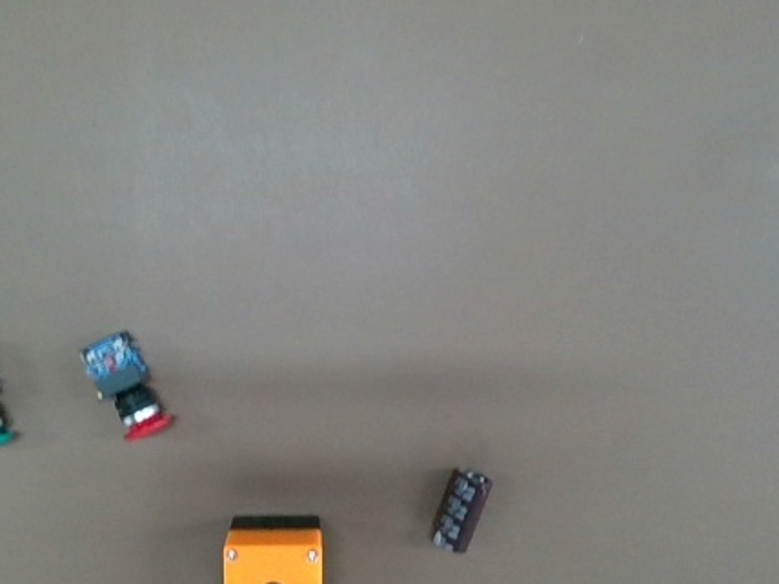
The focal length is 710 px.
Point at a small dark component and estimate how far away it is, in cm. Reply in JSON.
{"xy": [466, 490], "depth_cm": 54.8}
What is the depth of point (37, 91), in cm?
50.6
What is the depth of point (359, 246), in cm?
53.4
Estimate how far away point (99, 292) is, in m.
0.53
